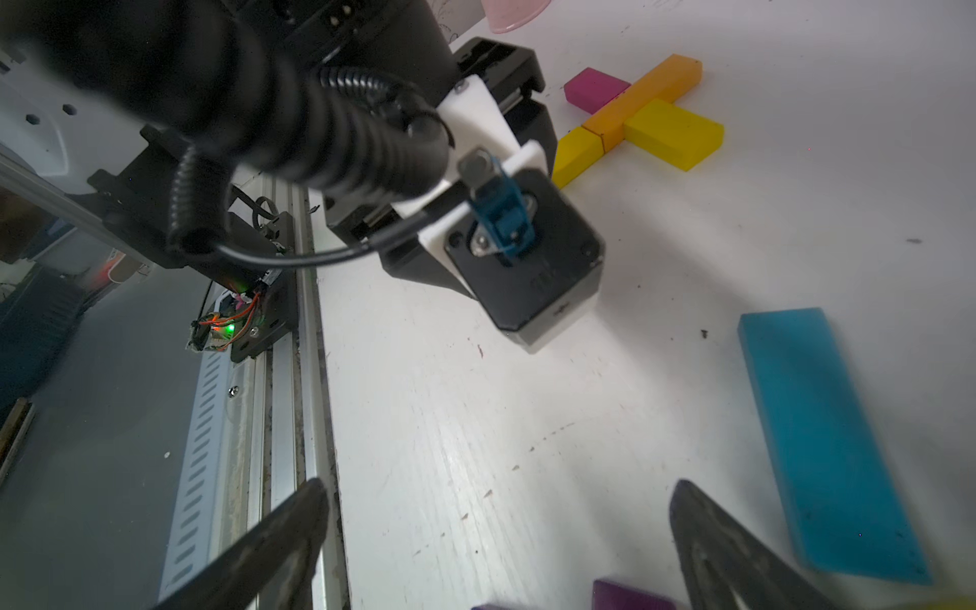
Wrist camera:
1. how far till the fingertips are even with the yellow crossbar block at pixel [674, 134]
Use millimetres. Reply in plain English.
Approximately 192 mm.
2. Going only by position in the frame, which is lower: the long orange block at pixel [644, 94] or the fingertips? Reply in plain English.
The fingertips are lower in the frame.
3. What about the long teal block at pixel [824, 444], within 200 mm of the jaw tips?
Yes
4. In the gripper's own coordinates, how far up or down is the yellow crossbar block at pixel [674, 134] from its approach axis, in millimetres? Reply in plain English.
Move the gripper 80 mm up.
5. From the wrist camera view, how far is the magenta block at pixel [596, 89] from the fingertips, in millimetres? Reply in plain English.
Approximately 312 mm.
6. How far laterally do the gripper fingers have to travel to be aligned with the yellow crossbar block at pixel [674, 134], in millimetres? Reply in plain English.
That's 122 mm to the right.
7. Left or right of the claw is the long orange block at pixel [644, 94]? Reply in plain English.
Right!
